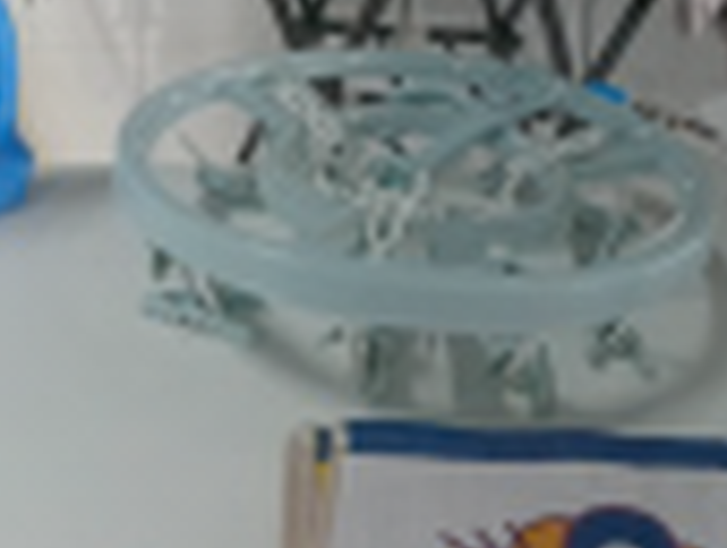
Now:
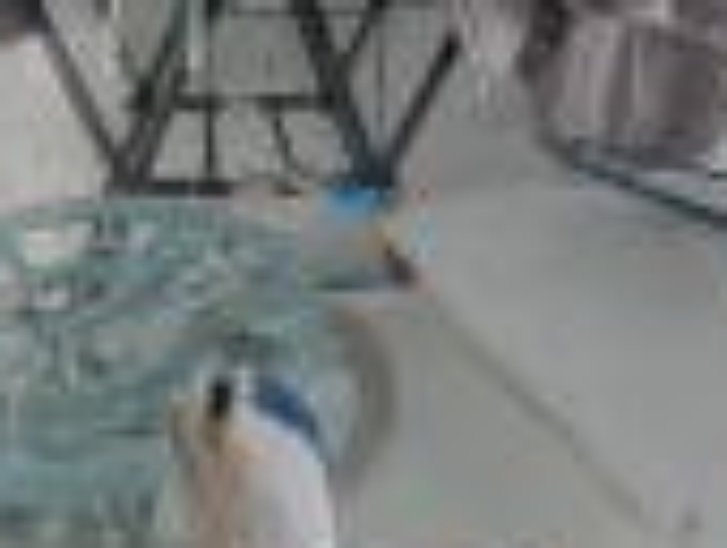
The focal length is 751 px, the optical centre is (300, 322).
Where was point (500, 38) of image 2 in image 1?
out of view
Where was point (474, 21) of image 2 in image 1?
out of view
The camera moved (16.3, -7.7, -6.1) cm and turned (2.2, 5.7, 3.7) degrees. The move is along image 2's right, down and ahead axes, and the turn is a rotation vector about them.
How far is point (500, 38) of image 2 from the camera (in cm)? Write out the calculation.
Same point in image 1: out of view, so can't triangulate
Depth ~ 91.5 cm
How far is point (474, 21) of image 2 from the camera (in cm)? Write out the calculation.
Same point in image 1: out of view, so can't triangulate
Depth ~ 88.0 cm
